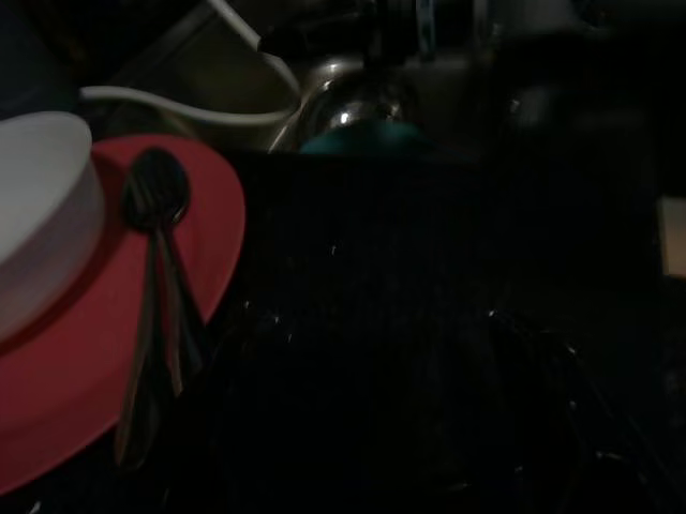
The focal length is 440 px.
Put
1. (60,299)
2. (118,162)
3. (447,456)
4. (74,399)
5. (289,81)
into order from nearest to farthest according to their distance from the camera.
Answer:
(447,456) < (74,399) < (60,299) < (118,162) < (289,81)

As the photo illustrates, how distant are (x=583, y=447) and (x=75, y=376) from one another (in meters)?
0.20

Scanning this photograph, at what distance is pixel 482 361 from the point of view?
161mm

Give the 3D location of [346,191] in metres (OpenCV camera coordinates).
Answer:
(-0.001, -0.033, 0.236)

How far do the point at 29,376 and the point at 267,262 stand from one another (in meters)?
0.12

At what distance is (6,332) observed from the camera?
18.5cm

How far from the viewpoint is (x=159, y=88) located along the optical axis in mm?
461

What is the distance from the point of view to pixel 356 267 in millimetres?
201

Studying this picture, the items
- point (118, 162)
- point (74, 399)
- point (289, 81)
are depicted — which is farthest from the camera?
point (289, 81)

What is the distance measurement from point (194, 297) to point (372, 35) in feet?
0.66

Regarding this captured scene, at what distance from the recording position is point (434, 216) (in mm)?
212

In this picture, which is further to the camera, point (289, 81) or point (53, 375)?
point (289, 81)

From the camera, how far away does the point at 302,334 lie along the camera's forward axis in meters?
0.18

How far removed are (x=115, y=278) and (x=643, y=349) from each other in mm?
232

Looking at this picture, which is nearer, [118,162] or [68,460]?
[68,460]

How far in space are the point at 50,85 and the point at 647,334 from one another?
43.1cm

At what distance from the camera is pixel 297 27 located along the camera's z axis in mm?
285

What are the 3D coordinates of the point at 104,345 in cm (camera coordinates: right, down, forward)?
(-11.0, 4.2, 19.4)

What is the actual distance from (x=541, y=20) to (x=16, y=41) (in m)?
0.37

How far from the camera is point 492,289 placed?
17.9 centimetres

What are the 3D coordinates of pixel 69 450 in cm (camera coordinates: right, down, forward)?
(-9.9, 7.0, 15.2)

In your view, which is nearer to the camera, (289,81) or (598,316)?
(598,316)

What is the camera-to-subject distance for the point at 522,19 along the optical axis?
268mm
